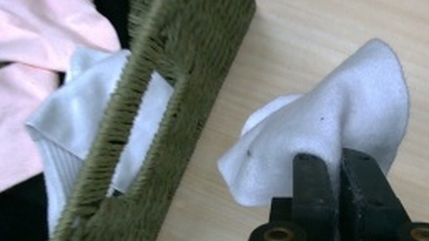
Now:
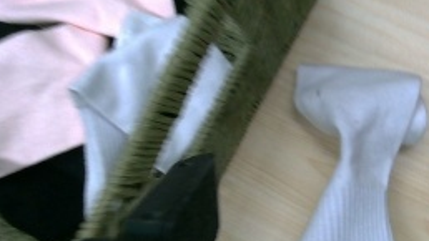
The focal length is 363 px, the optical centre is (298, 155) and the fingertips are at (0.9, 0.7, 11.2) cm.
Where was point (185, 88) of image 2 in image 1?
[130, 119]
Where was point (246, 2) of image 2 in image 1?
[177, 42]
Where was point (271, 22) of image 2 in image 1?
[205, 53]
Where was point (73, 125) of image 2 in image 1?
[31, 156]
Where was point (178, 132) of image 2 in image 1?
[130, 154]
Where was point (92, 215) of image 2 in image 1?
[54, 233]
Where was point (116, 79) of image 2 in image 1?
[68, 112]
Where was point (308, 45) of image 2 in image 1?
[243, 67]
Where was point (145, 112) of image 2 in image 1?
[94, 142]
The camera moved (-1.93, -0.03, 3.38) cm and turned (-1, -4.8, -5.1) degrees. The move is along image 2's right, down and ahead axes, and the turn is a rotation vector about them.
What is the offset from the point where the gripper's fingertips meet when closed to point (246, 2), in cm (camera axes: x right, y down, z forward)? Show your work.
In image 1: (177, 42)
Lens distortion: small
With the camera's turn undone = (177, 42) rotated by (1, 4.8, 5.1) degrees = (220, 29)
Parallax in y = 29 - 2 = 27 px
Pixels from centre = 29 - 155 = -126 px
Depth = (focal length * move down - pixels from centre * move ahead) / parallax = (363 * (-0.03) - (-126) * 3.38) / 27 = (-10.89 - (-425.88)) / 27 = 414.99 / 27 = 15.4 cm
Right of the camera = (x - centre x) * depth / focal length = (246 - 298) * 15.4 / 363 = -2.2 cm
Down from the camera = (y - centre y) * depth / focal length = (2 - 155) * 15.4 / 363 = -6.5 cm
From the fingertips = (right, down, depth) - fingertips = (-2.2, -6.5, 15.4) - (0.9, 0.7, 11.2) = (-3.1, -7.2, 4.2) cm
Is that point where the fingertips would close? no
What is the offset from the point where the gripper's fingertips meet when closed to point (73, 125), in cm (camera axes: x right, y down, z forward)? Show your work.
In image 1: (31, 156)
Lens distortion: small
With the camera's turn undone = (31, 156) rotated by (1, 4.8, 5.1) degrees = (76, 129)
Parallax in y = 129 - 125 = 4 px, too small to triangulate
Depth by eye ~ 24.4 cm
Right of the camera ~ -15.3 cm
Down from the camera ~ -2.1 cm
From the fingertips = (right, down, depth) - fingertips = (-15.3, -2.1, 24.4) - (0.9, 0.7, 11.2) = (-16.2, -2.8, 13.2) cm
Is that point where the fingertips would close? no
